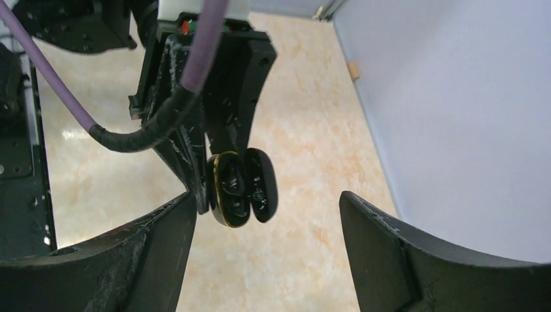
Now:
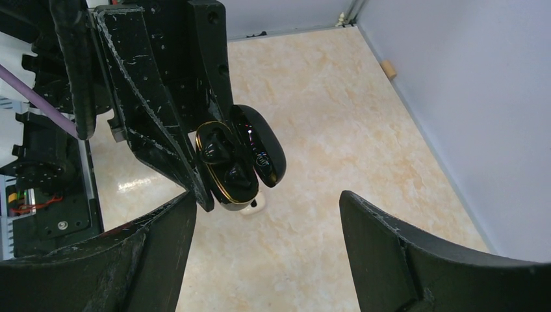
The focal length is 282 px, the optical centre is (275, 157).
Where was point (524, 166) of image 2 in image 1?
[446, 176]
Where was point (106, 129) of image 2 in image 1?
[60, 70]
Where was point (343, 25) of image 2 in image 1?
[319, 19]
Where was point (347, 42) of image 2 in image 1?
[321, 36]
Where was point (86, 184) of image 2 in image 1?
[30, 127]
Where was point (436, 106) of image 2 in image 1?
[387, 113]
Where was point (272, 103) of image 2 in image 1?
hidden
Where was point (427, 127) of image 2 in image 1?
[376, 130]
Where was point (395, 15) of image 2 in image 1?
[368, 22]
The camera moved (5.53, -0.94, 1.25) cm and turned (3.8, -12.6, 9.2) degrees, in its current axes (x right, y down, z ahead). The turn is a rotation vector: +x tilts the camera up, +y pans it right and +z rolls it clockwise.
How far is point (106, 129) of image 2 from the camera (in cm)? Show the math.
Same point in image 1: (60, 70)
Lens distortion: small
Without the rotation = (60, 70) rotated by (-3.8, 12.6, -9.2) degrees = (139, 126)
Shift in x = 139 − 106 = 33 px
Pixels from centre = 139 − 275 = -136 px
Depth = (focal length × move right − pixels from centre × move ahead) / shift = (282 × 5.53 − (-136) × 1.25) / 33 = (1559.46 − (-170)) / 33 = 1729.46 / 33 = 52.4 cm
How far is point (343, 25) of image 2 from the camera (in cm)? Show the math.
Same point in image 1: (319, 19)
Lens distortion: small
Without the rotation = (319, 19) rotated by (-3.8, 12.6, -9.2) degrees = (361, 25)
Shift in x = 361 − 343 = 18 px
Pixels from centre = 361 − 275 = 86 px
Depth = (focal length × move right − pixels from centre × move ahead) / shift = (282 × 5.53 − 86 × 1.25) / 18 = (1559.46 − 107.5) / 18 = 1451.96 / 18 = 80.7 cm
